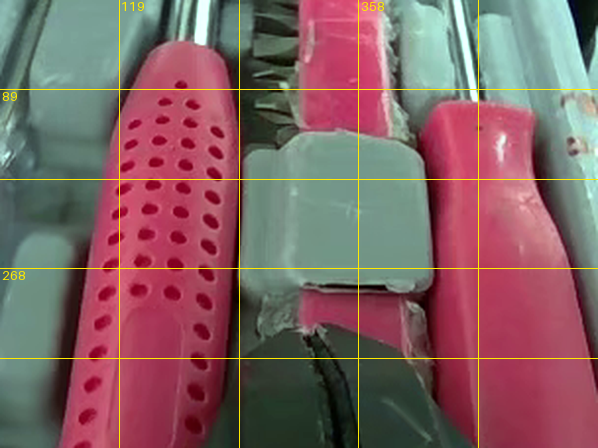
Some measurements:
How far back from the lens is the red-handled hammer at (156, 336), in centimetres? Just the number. 9.3
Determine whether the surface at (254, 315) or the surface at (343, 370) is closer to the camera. surface at (343, 370)
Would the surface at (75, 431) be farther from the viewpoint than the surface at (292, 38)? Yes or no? No.
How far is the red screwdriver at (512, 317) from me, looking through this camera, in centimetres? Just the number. 10.5
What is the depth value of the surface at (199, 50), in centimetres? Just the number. 12.7
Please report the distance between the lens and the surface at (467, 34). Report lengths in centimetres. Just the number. 14.9
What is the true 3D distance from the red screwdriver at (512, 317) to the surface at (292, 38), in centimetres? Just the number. 6.5
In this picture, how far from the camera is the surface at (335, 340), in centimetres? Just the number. 9.1
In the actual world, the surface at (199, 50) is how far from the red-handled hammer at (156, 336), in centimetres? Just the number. 5.4
